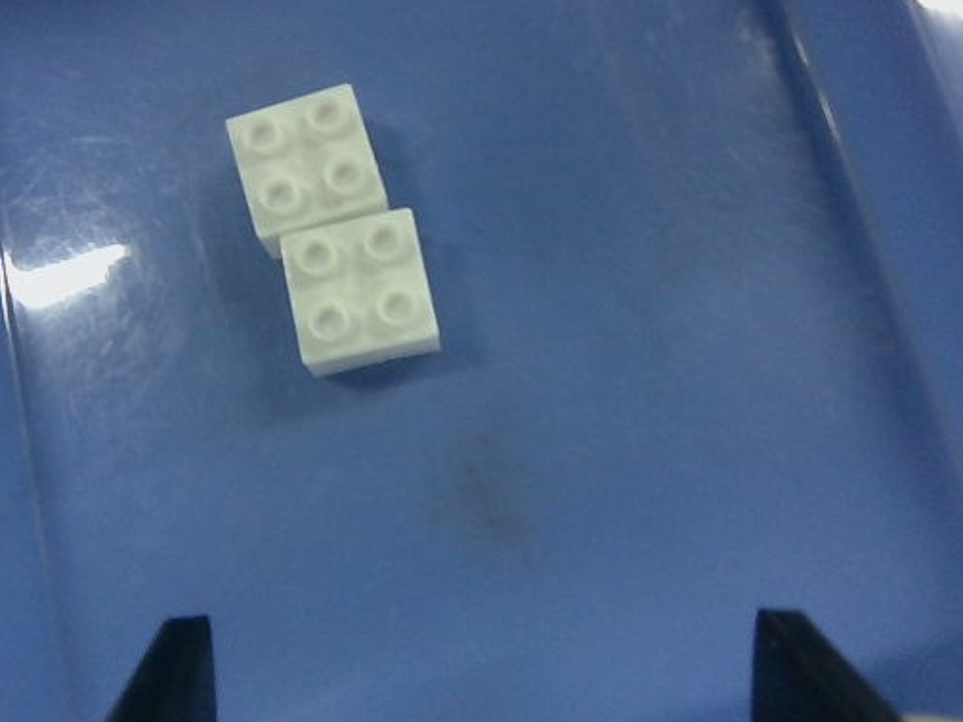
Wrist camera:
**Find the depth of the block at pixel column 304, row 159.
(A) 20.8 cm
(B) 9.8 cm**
(A)

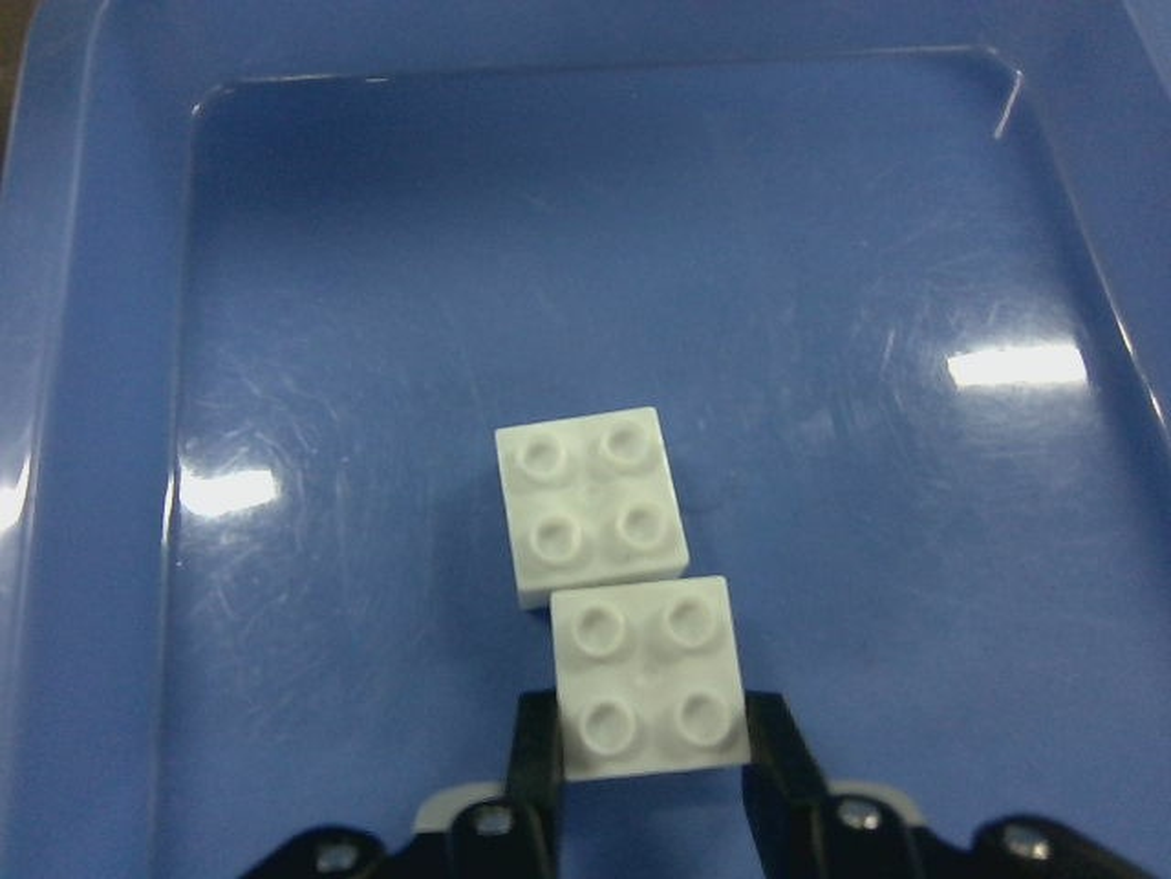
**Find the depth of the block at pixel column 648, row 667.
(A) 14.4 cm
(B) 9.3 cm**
(A)

